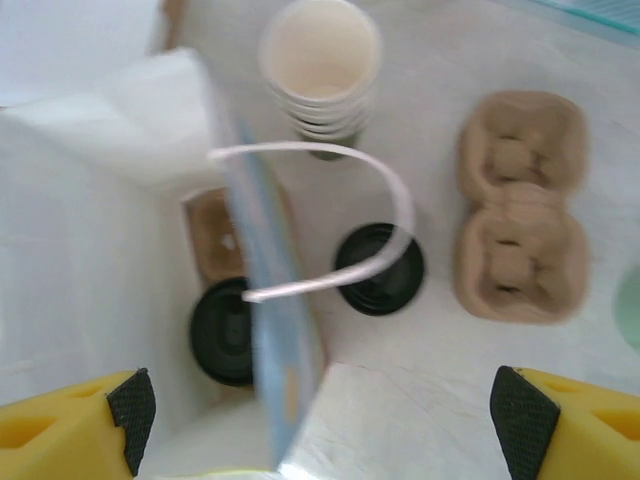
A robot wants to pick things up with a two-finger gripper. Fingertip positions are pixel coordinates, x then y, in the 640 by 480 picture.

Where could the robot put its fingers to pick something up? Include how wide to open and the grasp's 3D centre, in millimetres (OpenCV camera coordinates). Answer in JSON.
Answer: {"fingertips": [[351, 144], [352, 167]], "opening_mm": 23, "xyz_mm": [35, -82, 377]}

